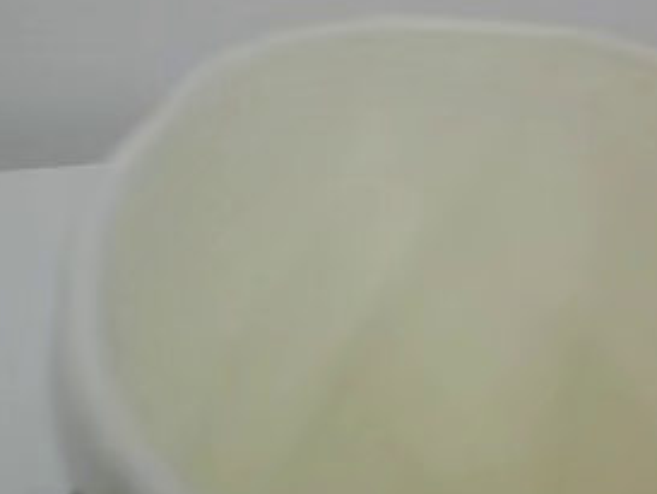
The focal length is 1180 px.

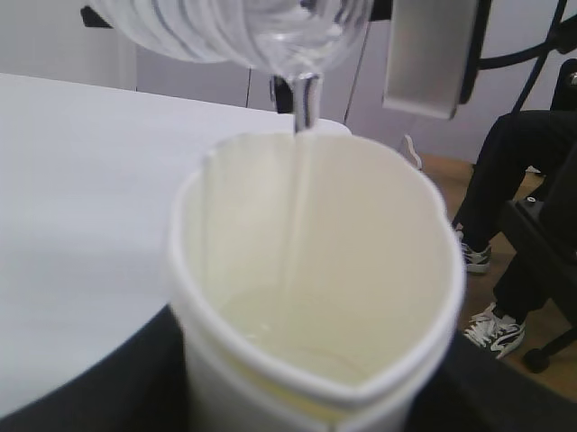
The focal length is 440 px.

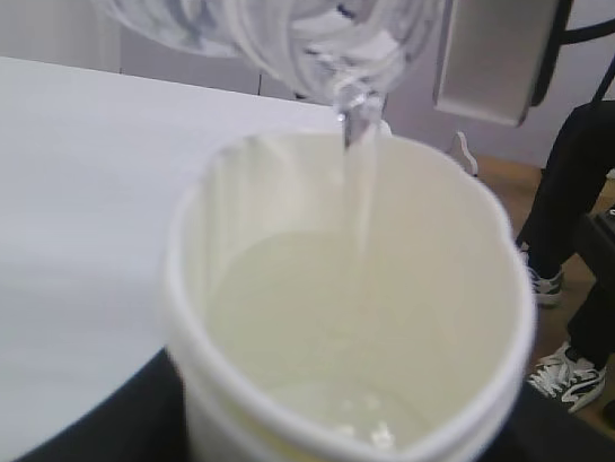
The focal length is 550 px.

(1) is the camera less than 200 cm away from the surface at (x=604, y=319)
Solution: Yes
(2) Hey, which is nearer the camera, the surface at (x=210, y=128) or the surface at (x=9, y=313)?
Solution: The surface at (x=9, y=313)
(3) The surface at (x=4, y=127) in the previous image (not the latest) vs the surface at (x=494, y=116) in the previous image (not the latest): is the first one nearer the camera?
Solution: Yes
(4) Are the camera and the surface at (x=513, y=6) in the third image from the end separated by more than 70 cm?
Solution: No
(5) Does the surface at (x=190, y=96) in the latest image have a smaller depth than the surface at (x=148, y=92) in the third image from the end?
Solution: No
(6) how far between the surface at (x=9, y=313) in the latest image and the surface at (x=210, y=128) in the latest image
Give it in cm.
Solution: ~23.7 cm
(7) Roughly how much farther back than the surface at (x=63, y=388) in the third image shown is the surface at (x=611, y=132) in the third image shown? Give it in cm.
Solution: ~89.3 cm
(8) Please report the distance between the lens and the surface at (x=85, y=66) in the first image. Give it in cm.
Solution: ~30.4 cm
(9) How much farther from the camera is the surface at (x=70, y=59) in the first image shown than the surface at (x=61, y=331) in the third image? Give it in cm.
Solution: 4.0 cm
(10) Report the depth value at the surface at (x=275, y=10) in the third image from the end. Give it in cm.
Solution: ~30.4 cm
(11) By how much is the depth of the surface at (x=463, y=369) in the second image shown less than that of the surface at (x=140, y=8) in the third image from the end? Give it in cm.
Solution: 22.0 cm
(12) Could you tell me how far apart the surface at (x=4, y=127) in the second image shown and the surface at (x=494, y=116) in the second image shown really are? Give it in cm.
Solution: ~208.2 cm
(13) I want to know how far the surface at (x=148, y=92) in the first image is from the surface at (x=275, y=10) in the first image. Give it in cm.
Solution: ~4.0 cm
